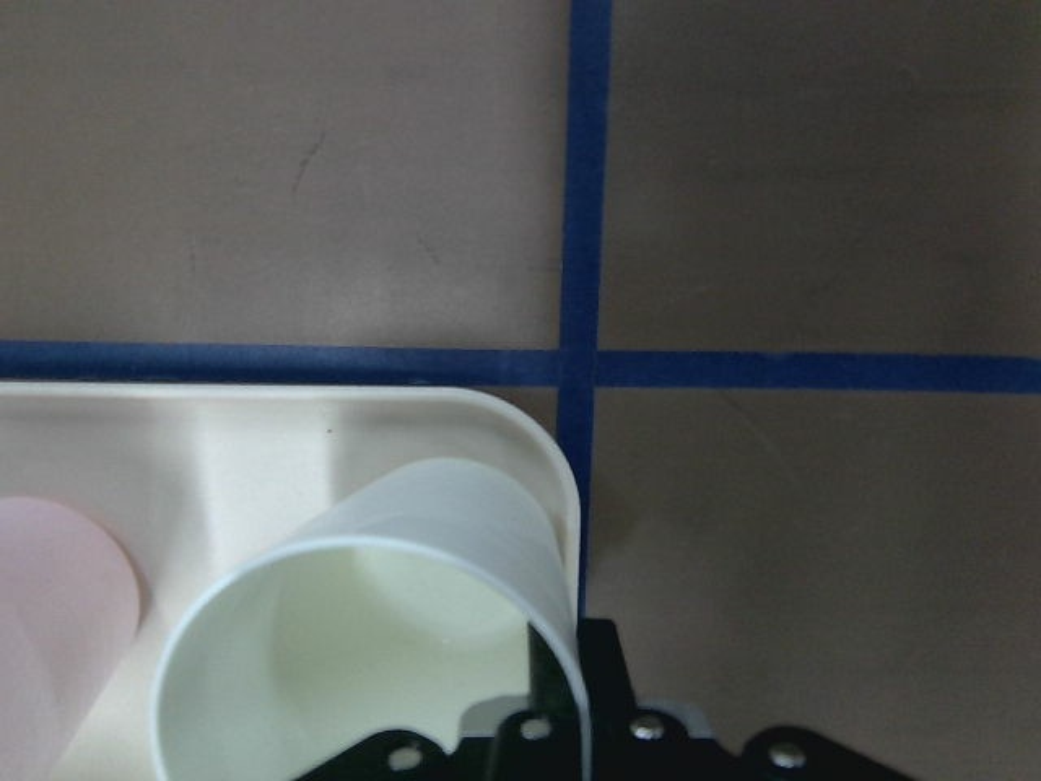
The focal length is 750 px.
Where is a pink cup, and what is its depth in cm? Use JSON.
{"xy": [70, 602], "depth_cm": 17.4}
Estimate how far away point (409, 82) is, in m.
0.184
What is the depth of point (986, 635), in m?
0.218
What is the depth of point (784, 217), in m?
0.191
